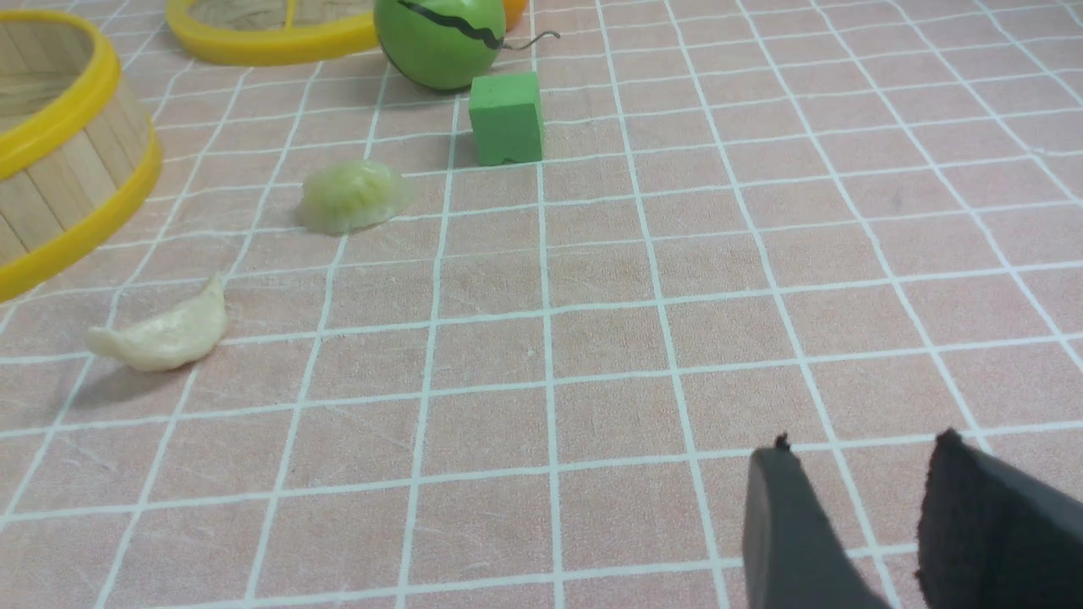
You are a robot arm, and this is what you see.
Edge to edge, how wide is the greenish dumpling at pixel (355, 196)? Roughly is fine.
=> Best guess: 33 mm.
closest to cam between the cream dumpling at pixel (165, 333) and the greenish dumpling at pixel (355, 196)?
=> The cream dumpling is nearer the lens.
How far off is the green cube from whoever took this picture? Roughly is fine.
=> Close to 389 mm.
How wide should I open the fingers to get around the green cube? Roughly is fine.
=> 35 mm, roughly.
